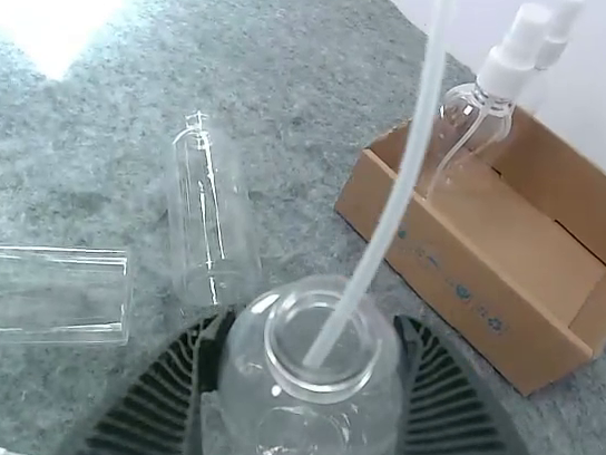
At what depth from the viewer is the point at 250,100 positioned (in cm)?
42.1

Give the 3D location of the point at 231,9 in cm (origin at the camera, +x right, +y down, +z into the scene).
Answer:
(-7.1, -21.6, 49.8)

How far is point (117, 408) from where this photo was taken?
91 millimetres

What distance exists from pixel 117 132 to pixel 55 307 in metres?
0.134

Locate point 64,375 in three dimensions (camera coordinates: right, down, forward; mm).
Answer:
(-115, 71, 245)

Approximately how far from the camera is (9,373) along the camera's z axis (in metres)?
0.239

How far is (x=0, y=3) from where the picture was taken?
1.256ft

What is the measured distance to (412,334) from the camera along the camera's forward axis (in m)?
0.115

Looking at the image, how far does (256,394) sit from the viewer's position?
0.113m

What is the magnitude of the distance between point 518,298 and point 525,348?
3.5cm

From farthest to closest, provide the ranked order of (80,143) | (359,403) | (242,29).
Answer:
(242,29), (80,143), (359,403)

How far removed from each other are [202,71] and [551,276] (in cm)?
32.7

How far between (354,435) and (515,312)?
20.0 cm

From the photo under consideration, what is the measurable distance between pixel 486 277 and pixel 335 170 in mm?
152

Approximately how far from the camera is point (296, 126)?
419mm

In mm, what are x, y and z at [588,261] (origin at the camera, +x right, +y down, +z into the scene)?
(236, 28, 413)

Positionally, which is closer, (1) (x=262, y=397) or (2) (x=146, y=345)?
(1) (x=262, y=397)

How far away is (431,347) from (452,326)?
0.226 m

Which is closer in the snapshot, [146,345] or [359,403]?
[359,403]

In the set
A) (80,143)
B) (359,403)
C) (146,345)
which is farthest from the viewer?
(80,143)

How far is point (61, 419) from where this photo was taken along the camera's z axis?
232 millimetres

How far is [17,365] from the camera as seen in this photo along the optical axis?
0.795ft

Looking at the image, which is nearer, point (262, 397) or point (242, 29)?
point (262, 397)
